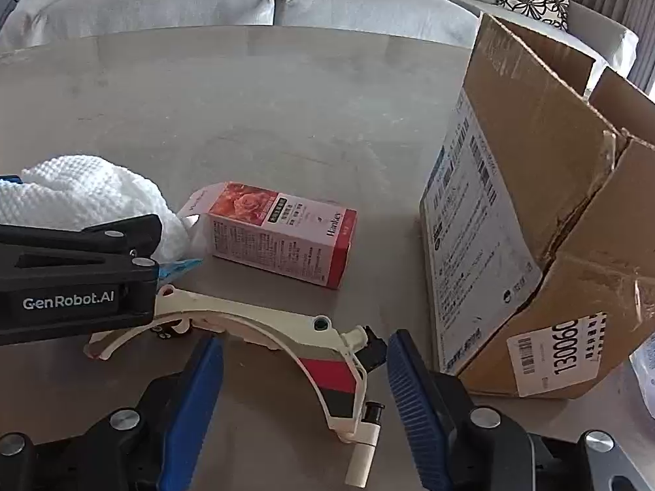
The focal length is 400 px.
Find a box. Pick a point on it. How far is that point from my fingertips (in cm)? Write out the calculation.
Where the fingertips would meet: at (310, 355), depth ≈ 12.9 cm
Box: at (301, 238), depth ≈ 18.1 cm
Forward = object depth - fingertip depth = 18.1 - 12.9 = 5.2 cm
Right of the fingertips ≈ -0.4 cm
Down from the fingertips ≈ -4.0 cm
Straight-line distance = √(forward² + right² + down²) = √(5.2² + (-0.4)² + (-4.0)²) = 6.6 cm
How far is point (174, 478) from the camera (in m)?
0.067
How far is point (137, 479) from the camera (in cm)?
6.1
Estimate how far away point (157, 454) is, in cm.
6.8
